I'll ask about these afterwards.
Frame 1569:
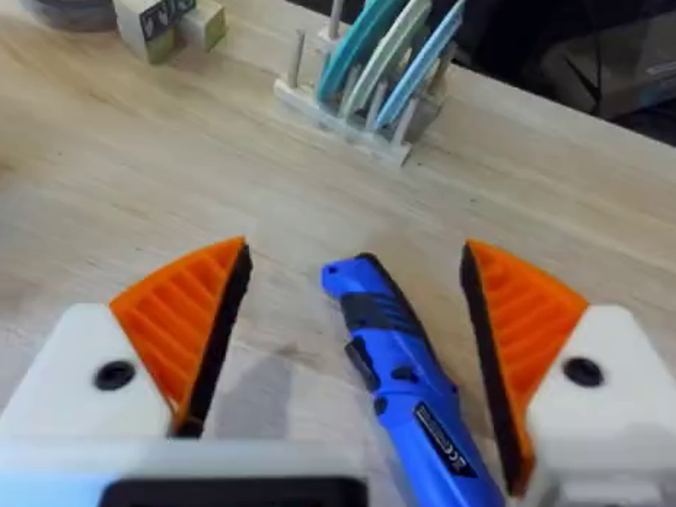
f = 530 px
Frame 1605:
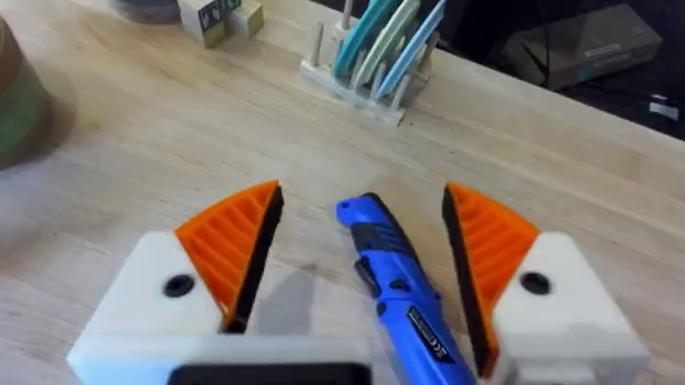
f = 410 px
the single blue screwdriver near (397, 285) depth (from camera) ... 33 centimeters
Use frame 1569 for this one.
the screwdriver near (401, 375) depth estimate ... 34 centimeters
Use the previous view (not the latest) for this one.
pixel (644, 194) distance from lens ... 47 centimeters
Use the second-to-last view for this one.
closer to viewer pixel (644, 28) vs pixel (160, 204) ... pixel (160, 204)
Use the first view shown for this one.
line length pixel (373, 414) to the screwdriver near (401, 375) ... 4 centimeters
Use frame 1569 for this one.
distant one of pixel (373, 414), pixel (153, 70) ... pixel (153, 70)
